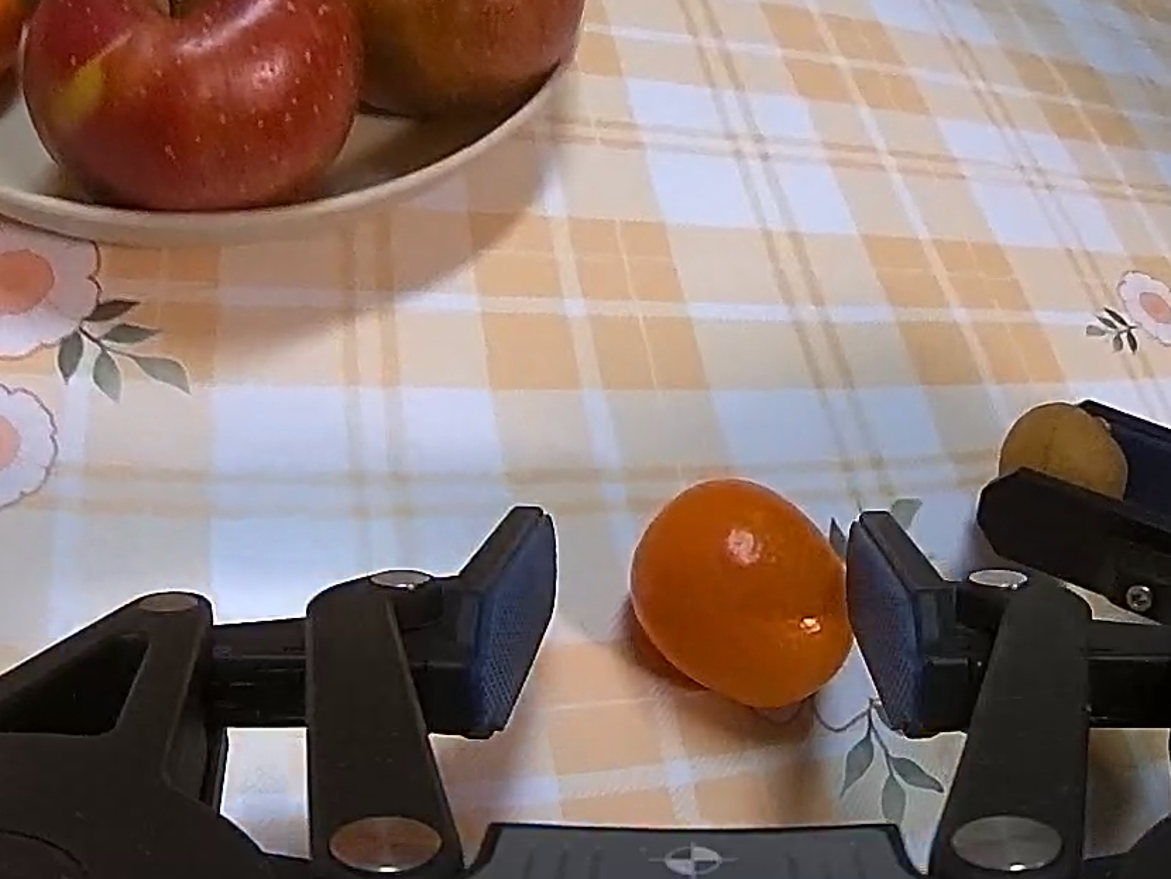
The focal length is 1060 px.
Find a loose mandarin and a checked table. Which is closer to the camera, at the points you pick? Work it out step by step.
Loose mandarin: at (739, 589), depth ~ 15.5 cm
Checked table: at (859, 120), depth ~ 31.8 cm
Compare the depths: 15.5 < 31.8
Closer to the camera: loose mandarin
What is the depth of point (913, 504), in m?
0.228
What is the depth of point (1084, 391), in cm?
27.3
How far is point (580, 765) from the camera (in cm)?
16.7
